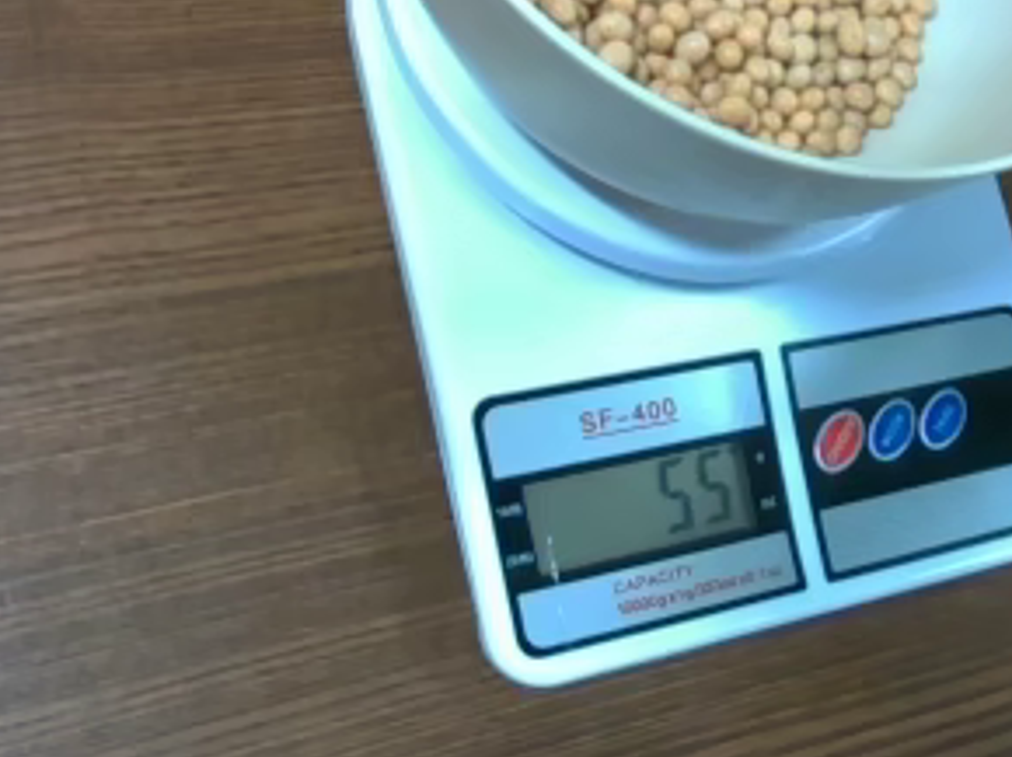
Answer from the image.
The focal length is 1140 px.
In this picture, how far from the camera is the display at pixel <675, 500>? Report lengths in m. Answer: About 0.249 meters.
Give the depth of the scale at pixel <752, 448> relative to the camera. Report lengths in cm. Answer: About 25.6 centimeters.
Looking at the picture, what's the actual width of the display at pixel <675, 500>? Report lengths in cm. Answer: About 1.9 centimeters.
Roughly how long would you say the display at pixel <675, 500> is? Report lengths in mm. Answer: About 51 millimeters.
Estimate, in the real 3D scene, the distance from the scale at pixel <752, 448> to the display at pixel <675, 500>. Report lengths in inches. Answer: About 0.9 inches.
